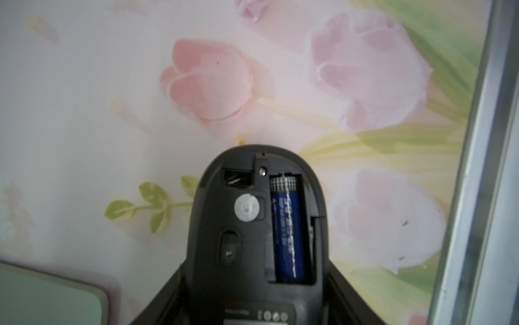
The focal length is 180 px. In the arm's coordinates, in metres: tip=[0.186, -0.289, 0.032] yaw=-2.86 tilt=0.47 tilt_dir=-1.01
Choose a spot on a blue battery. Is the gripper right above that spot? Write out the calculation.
Blue battery: at (289, 246)
Where the gripper would land: (256, 261)
Offset right in the image ≈ 0.017 m
Offset up in the image ≈ 0.019 m
Image right, in the arm's axes = (cos(yaw), sin(yaw)) = (cos(-2.86), sin(-2.86)) = (-0.961, -0.278)
Image up, in the arm's axes = (-sin(yaw), cos(yaw)) = (0.278, -0.961)
Move = offset right * image right + offset up * image up = 0.017 * (-0.961, -0.278) + 0.019 * (0.278, -0.961) = (-0.011, -0.023) m
New position = tip + move = (0.186, -0.289) + (-0.011, -0.023) = (0.175, -0.312) m
Distance to move = sqrt((-0.011)^2 + (-0.023)^2) = 0.025 m
Lined up (within 0.02 m)? 0.025 >= 0.02, so no
